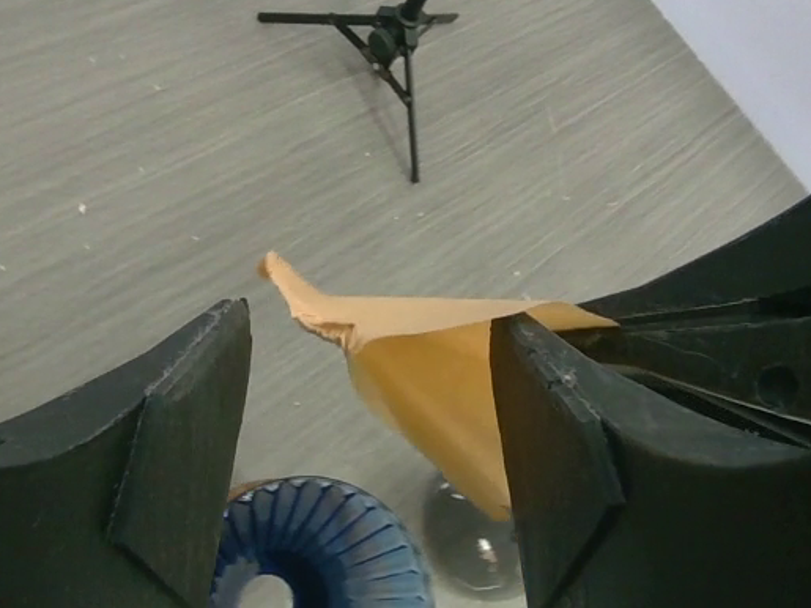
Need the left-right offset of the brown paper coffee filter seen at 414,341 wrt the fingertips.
Right: 10 millimetres.
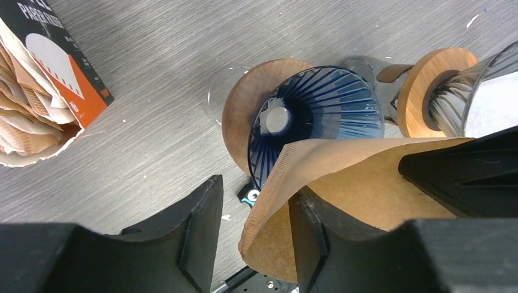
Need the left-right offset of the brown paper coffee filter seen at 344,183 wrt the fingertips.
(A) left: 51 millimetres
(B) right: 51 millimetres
(B)
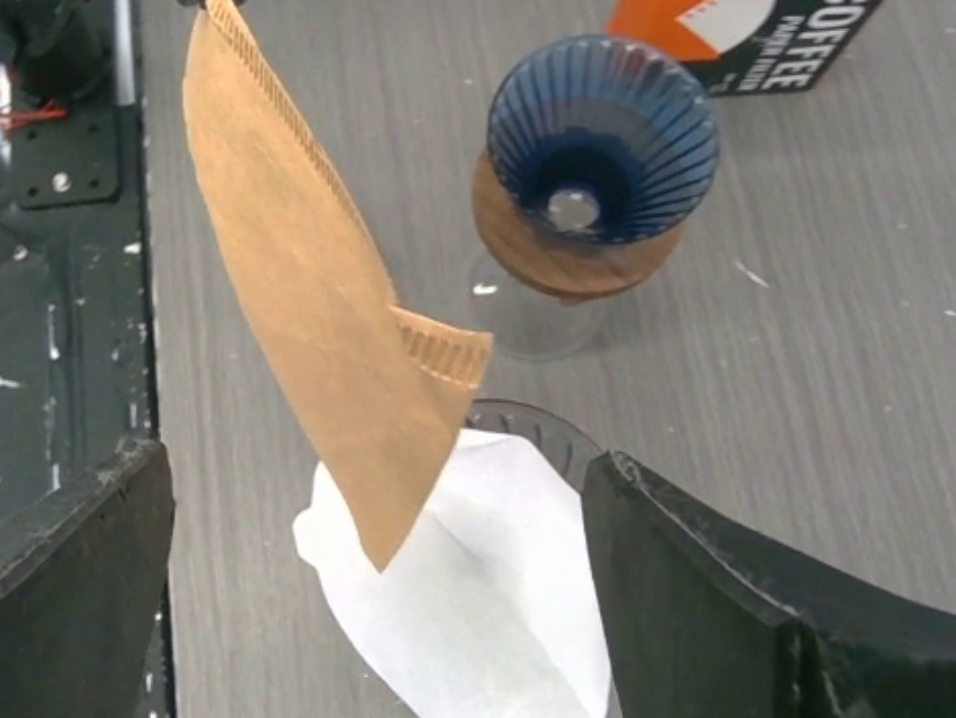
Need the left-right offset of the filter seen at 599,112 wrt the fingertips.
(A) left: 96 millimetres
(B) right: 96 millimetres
(B)
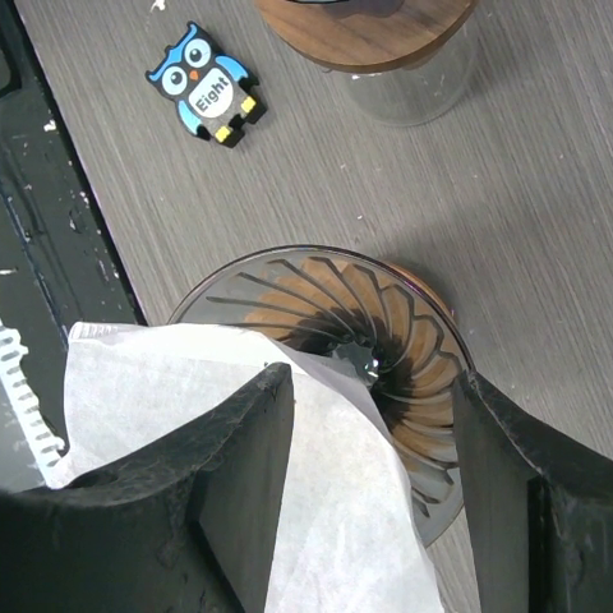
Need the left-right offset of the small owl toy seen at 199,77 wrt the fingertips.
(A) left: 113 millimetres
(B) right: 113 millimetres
(A)
